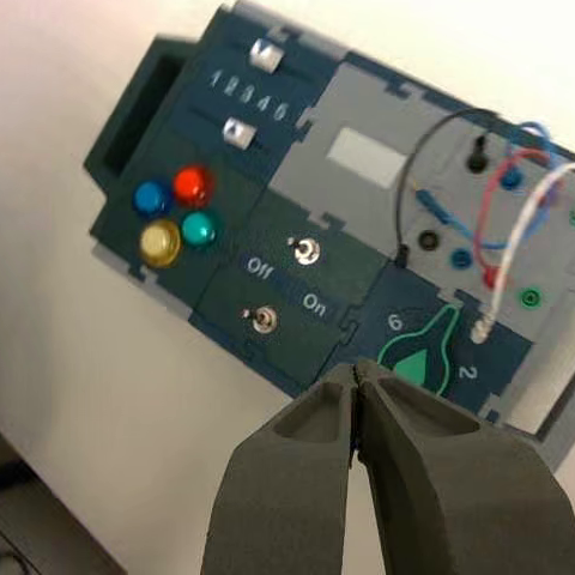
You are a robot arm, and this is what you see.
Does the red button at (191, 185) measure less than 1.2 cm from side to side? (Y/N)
N
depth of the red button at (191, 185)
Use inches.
~14.0 in
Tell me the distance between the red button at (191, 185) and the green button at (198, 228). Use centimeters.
~3.2 cm
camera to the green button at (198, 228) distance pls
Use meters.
~0.351 m
